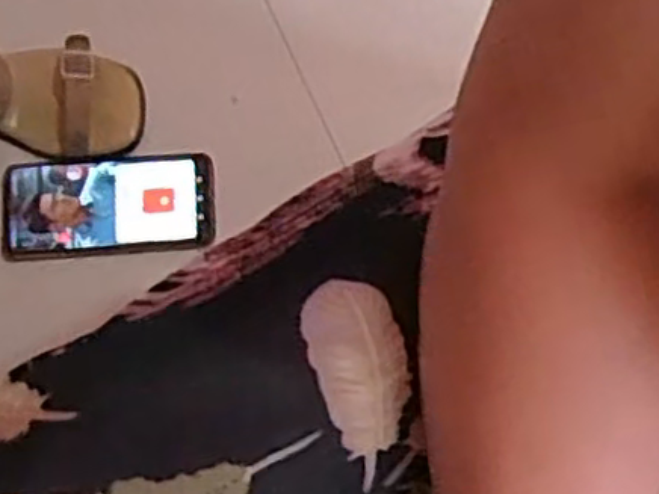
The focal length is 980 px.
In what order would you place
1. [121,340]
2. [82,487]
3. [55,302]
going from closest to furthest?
[82,487], [121,340], [55,302]

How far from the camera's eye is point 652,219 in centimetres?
26.5

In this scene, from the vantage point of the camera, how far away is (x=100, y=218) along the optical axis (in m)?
0.794

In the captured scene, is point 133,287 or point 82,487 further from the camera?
point 133,287

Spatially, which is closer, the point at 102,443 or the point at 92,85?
the point at 102,443

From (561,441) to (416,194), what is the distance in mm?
93

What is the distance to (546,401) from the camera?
0.297 metres

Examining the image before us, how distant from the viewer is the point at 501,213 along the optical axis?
0.947ft

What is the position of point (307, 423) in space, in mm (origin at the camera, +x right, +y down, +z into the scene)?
(-6, 52, 292)

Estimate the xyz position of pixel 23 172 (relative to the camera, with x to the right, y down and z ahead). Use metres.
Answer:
(-0.247, -0.060, 0.799)

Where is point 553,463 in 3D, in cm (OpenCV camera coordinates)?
(6.8, 6.5, 29.8)

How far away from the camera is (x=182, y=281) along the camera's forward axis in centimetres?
32.8

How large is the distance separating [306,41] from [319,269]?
0.540m

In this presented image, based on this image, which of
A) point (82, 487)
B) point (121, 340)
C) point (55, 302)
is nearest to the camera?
point (82, 487)

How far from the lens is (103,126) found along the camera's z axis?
800mm

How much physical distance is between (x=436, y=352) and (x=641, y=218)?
0.268 feet

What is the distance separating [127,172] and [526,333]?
560 mm

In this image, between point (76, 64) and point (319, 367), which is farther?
point (76, 64)

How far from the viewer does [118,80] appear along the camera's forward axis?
2.633ft

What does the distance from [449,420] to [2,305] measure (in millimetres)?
551

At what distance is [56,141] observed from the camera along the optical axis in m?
0.818

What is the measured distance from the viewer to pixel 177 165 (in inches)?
31.65

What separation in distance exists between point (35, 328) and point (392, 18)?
0.391 meters
